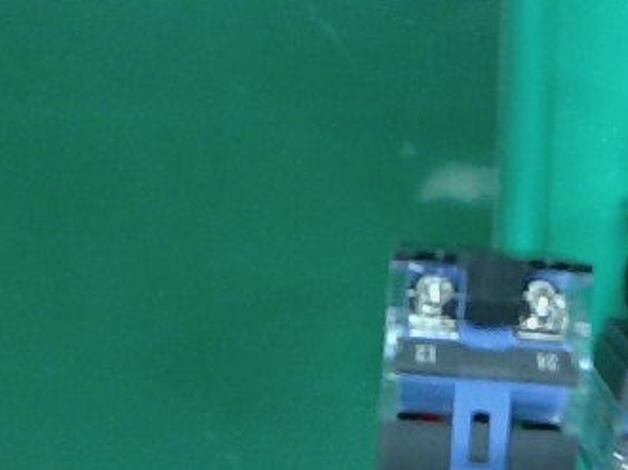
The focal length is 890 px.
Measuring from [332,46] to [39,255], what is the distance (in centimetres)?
7.2

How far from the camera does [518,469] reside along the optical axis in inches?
5.06

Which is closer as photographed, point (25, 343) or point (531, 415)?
point (531, 415)

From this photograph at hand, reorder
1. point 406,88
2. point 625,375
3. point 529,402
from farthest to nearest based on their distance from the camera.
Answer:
point 625,375, point 406,88, point 529,402

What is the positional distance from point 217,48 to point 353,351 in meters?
0.067

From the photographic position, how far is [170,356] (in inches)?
7.30

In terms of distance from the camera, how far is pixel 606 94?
0.777 feet

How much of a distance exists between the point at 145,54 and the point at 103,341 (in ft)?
0.193

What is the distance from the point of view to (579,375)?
12.9cm

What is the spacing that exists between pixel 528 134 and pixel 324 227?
70 mm

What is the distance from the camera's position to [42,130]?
17.7 centimetres

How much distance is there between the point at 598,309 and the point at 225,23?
14.0cm

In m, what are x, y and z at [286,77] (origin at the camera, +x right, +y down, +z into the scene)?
(-0.005, -0.031, 0.173)

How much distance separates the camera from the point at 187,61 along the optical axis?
17.3 centimetres

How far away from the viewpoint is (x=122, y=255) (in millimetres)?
181

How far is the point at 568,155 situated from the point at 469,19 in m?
0.086

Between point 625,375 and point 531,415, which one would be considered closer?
point 531,415

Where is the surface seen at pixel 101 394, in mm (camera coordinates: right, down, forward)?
(-44, 33, 188)

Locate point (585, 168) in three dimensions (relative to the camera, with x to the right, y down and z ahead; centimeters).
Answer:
(7.6, -1.9, 24.2)

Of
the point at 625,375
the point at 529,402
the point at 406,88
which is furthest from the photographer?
the point at 625,375

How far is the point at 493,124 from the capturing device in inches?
6.76

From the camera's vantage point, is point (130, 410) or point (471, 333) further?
point (130, 410)

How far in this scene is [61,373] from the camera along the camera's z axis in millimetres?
187
